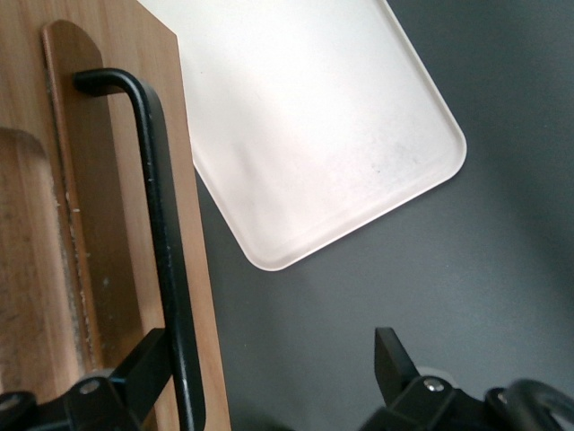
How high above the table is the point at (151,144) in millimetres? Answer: ~277mm
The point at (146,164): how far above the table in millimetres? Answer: ~279mm
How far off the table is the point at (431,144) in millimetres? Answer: ~0mm
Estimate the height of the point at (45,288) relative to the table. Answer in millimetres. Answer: ~299mm
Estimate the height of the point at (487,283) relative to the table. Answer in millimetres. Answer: ~0mm
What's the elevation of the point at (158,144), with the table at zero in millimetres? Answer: ~275mm
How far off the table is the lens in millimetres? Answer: ~403mm
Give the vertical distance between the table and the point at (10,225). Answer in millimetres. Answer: ~307mm
